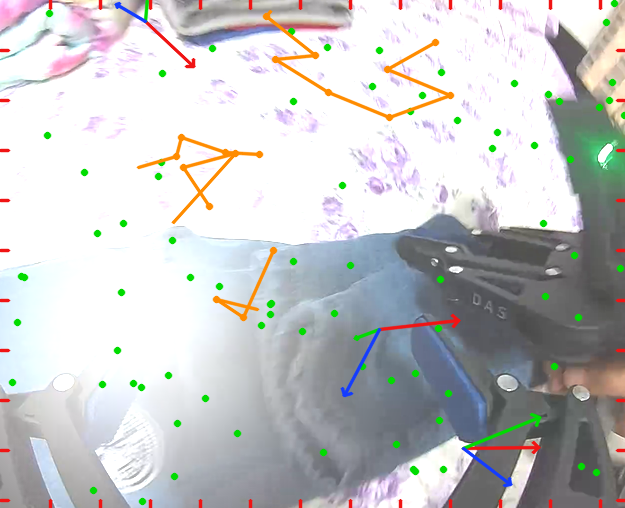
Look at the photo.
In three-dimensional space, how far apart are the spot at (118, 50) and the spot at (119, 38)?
2.1 centimeters

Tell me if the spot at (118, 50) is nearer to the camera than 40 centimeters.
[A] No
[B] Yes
B

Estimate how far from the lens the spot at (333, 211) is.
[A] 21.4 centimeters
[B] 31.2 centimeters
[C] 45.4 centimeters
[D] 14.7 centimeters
A

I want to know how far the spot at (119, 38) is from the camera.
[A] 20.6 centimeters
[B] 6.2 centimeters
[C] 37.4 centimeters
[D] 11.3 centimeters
A

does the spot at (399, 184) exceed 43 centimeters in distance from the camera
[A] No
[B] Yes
A

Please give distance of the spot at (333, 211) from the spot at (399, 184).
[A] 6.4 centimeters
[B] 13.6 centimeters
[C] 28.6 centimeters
A

